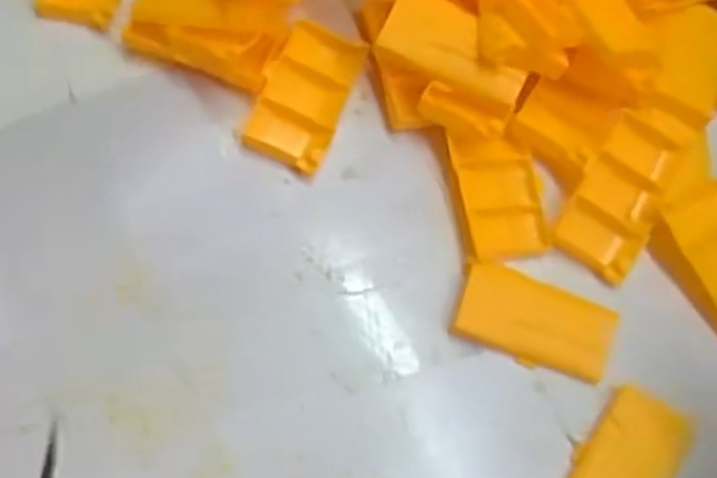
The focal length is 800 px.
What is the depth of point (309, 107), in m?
0.34
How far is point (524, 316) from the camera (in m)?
0.33
